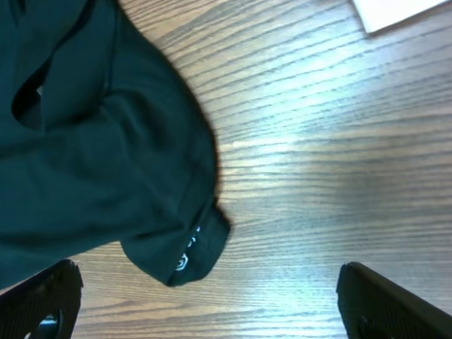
Operator: Test item: indicate whether the dark fabric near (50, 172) is located left or right of the gripper.
Robot: left
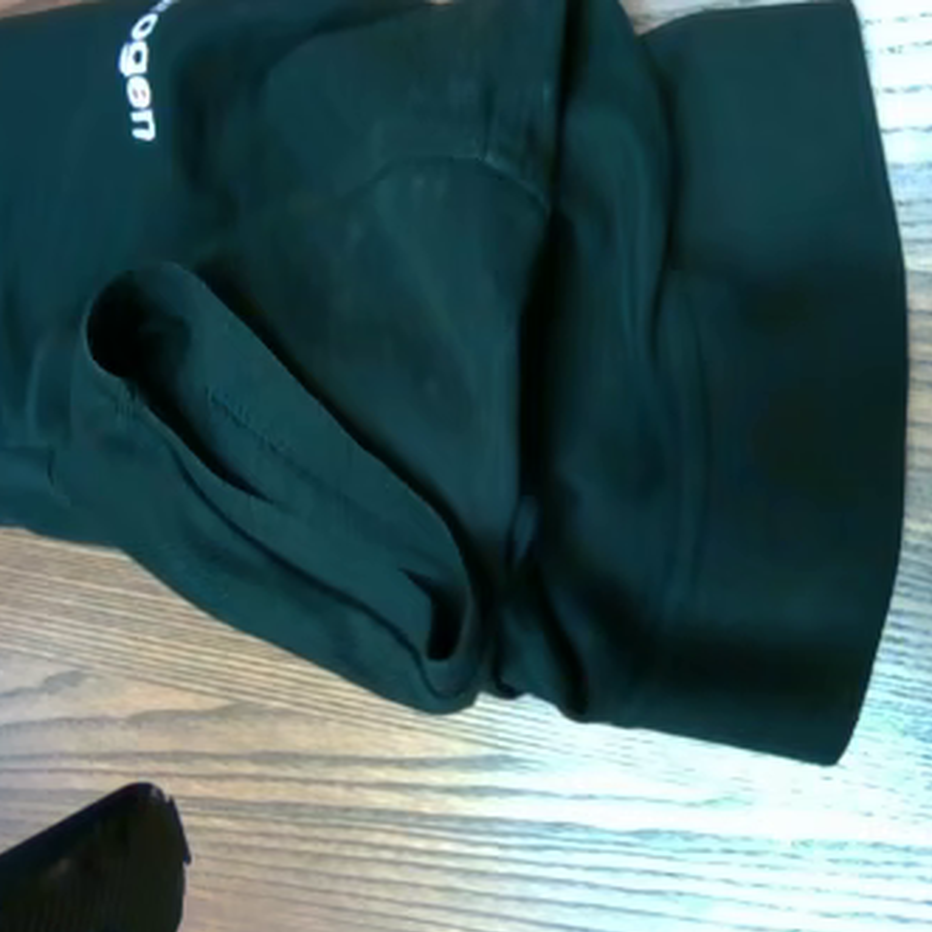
Operator: Test item: indicate whether the white logo is located left or right of the gripper.
Robot: left
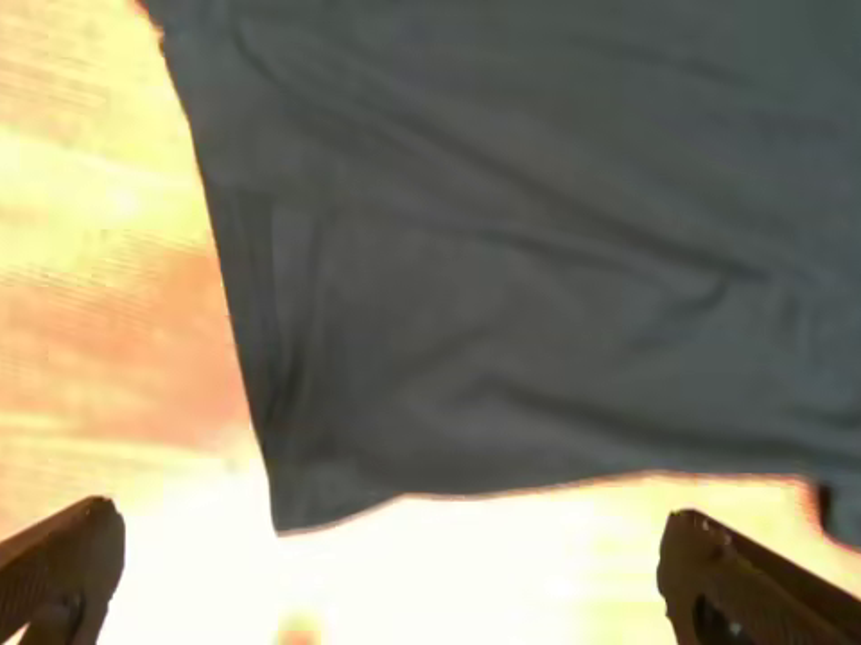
Operator: Test item: indicate whether the black fabric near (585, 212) is located left or right of the gripper.
Robot: right
